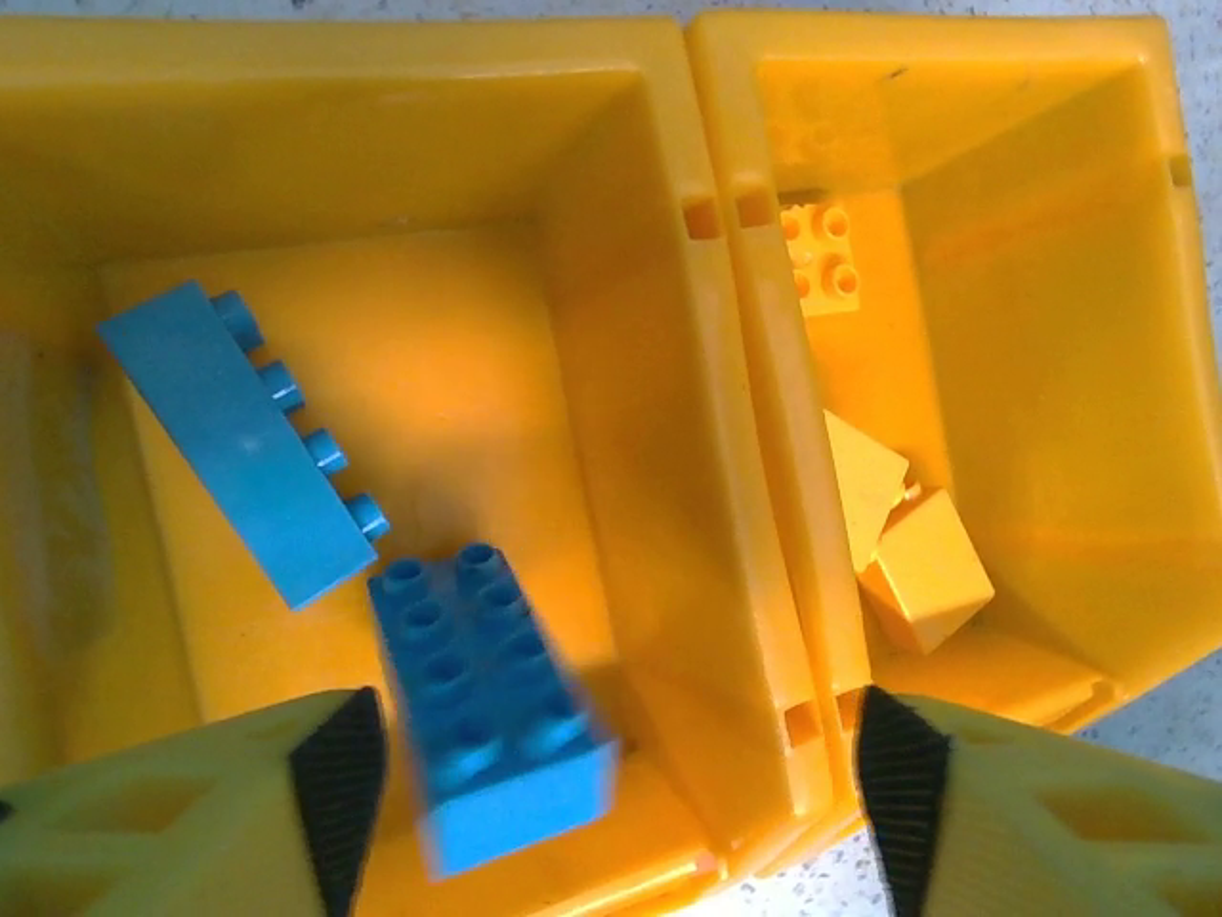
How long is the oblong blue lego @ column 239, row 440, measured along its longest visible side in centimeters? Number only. 6.3
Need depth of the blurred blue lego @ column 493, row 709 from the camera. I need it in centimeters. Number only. 12.4
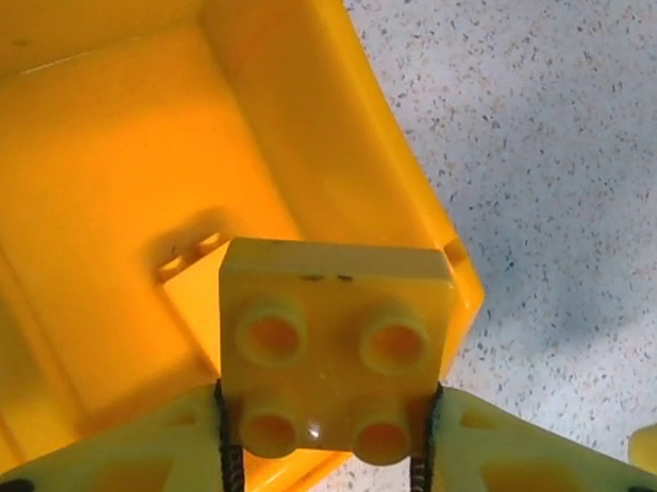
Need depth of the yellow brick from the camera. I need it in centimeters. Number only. 8.0
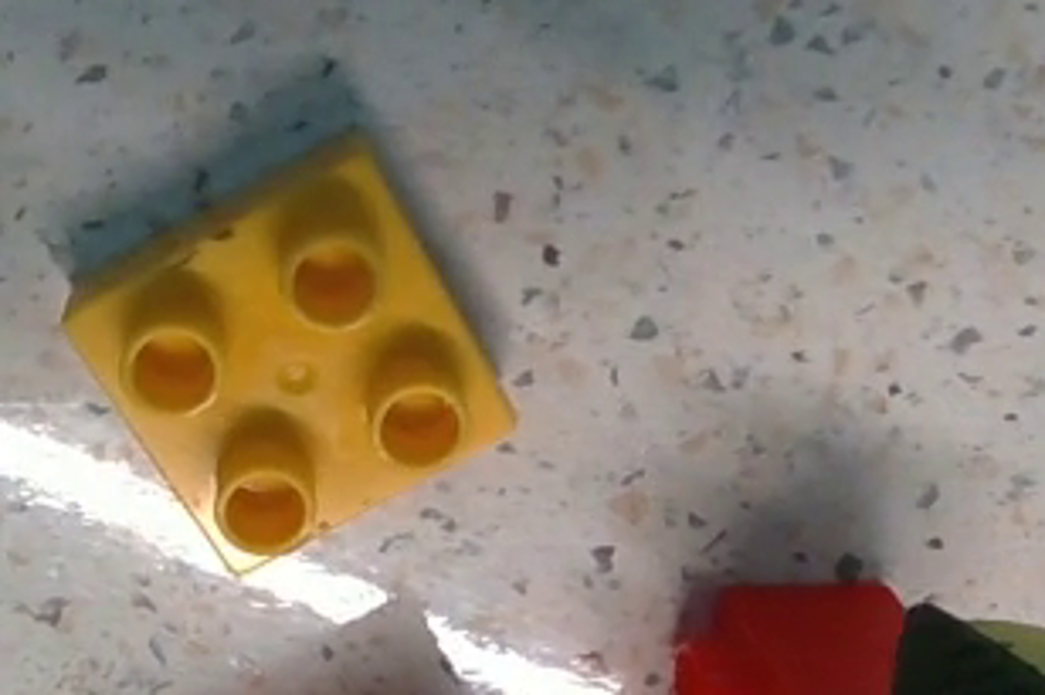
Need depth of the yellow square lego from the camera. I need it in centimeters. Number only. 12.0
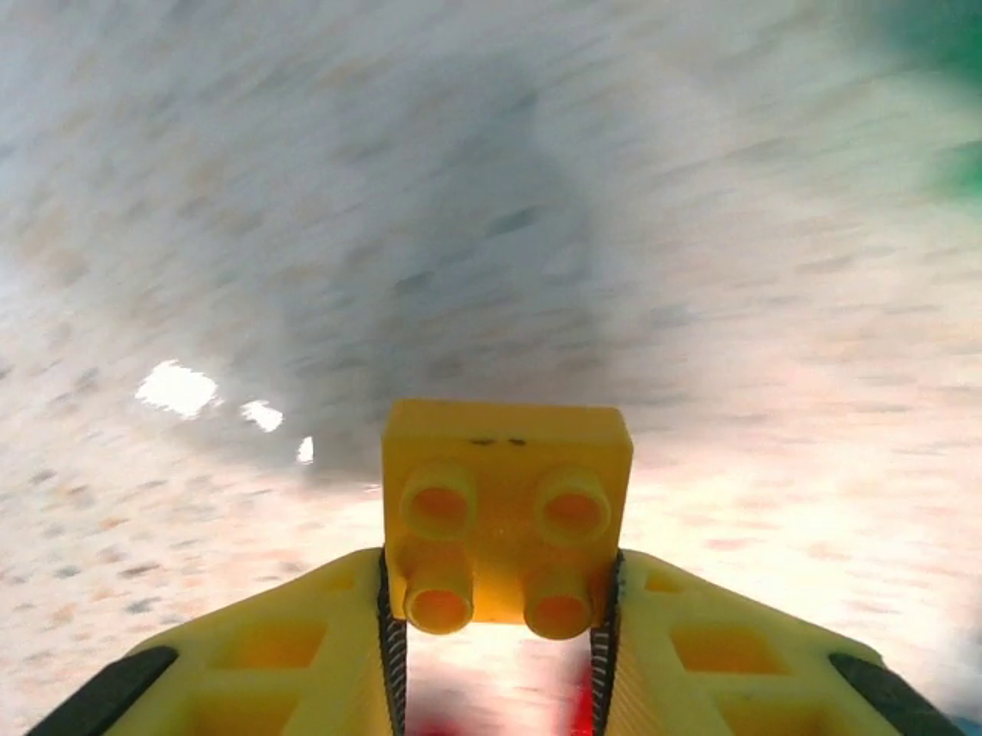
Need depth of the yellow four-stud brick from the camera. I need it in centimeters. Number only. 7.7
